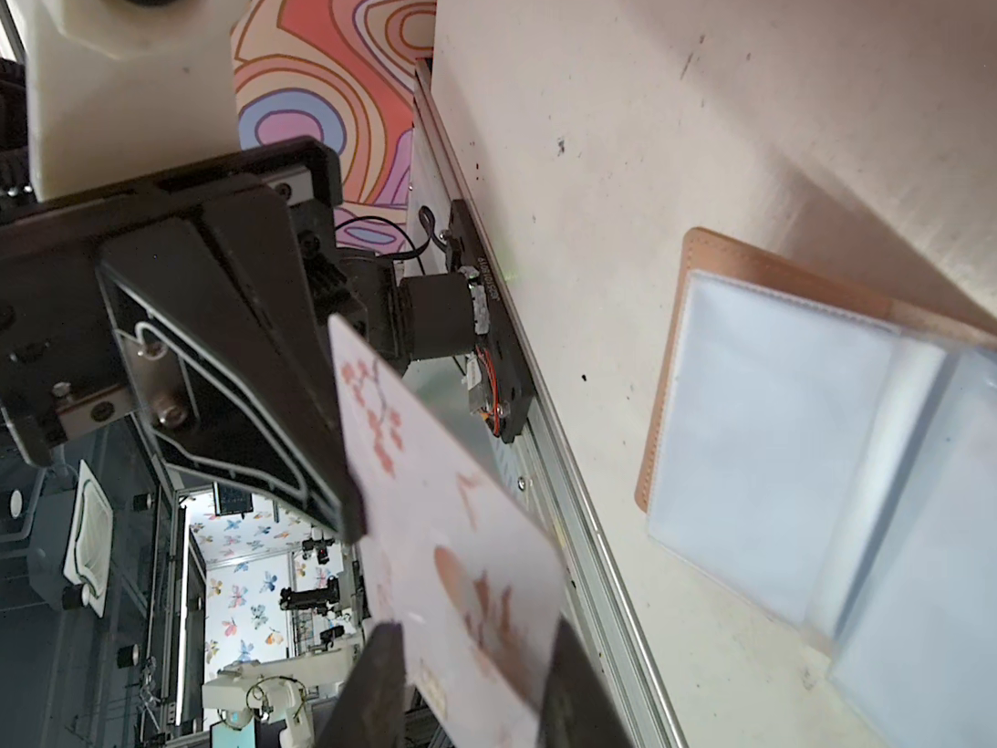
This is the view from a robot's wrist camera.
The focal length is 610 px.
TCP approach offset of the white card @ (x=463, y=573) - 0.8 cm.
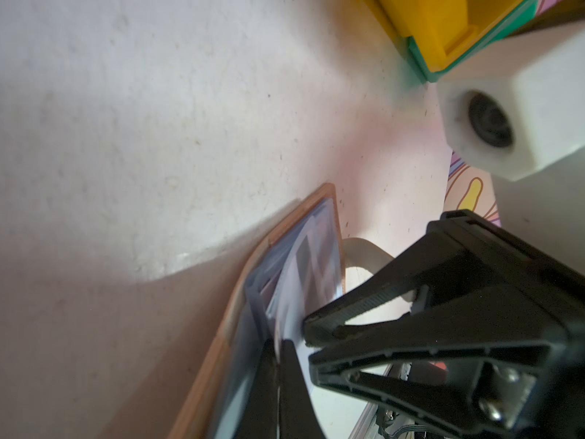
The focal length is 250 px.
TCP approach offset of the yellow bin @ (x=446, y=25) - 10.1 cm.
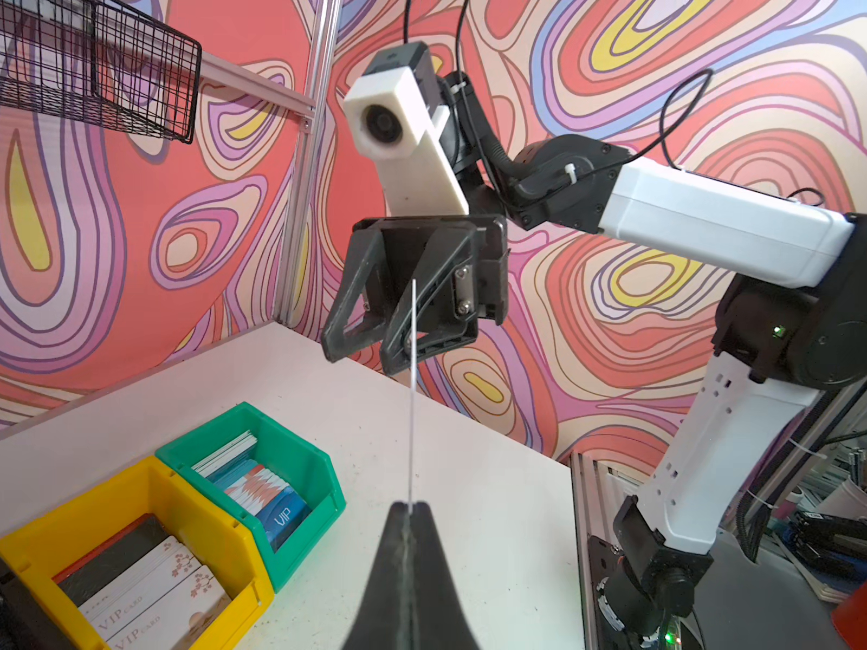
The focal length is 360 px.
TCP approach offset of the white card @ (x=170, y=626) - 10.7 cm.
